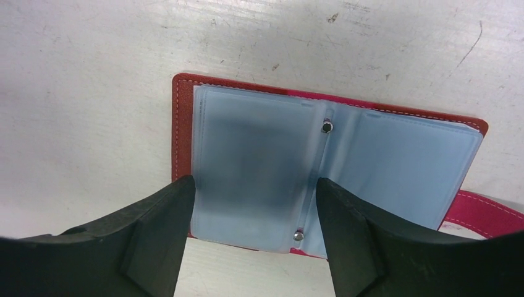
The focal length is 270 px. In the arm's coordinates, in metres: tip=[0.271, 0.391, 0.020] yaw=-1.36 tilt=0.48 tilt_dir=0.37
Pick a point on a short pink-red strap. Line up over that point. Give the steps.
Short pink-red strap: at (475, 213)
Going straight down, the gripper lands at: (254, 180)
Error right in the image ≈ 0.124 m
Error up in the image ≈ -0.016 m
Image right, in the arm's axes = (cos(yaw), sin(yaw)) = (cos(-1.36), sin(-1.36)) = (0.209, -0.978)
Image up, in the arm's axes = (-sin(yaw), cos(yaw)) = (0.978, 0.209)
Move = error right · image right + error up · image up = 0.124 · (0.209, -0.978) + (-0.016) · (0.978, 0.209) = (0.010, -0.125) m
New position = tip + move = (0.271, 0.391) + (0.010, -0.125) = (0.281, 0.266) m
Distance to move = √(0.010² + (-0.125)²) = 0.125 m
Already lined up (within 0.02 m)? 0.125 ≥ 0.02, so no
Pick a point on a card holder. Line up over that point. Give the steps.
Card holder: at (395, 157)
Going straight down, the gripper lands at: (254, 180)
Error right in the image ≈ 0.073 m
Error up in the image ≈ 0.017 m
Image right, in the arm's axes = (cos(yaw), sin(yaw)) = (cos(-1.36), sin(-1.36)) = (0.209, -0.978)
Image up, in the arm's axes = (-sin(yaw), cos(yaw)) = (0.978, 0.209)
Move = error right · image right + error up · image up = 0.073 · (0.209, -0.978) + 0.017 · (0.978, 0.209) = (0.032, -0.068) m
New position = tip + move = (0.271, 0.391) + (0.032, -0.068) = (0.303, 0.323) m
Distance to move = √(0.032² + (-0.068)²) = 0.075 m
Already lined up (within 0.02 m)? 0.075 ≥ 0.02, so no
